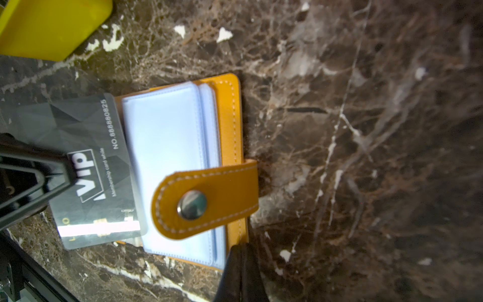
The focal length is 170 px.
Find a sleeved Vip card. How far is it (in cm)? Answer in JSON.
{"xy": [74, 127], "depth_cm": 10.0}
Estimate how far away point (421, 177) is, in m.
0.065
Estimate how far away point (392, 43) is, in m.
0.063
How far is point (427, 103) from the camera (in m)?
0.062
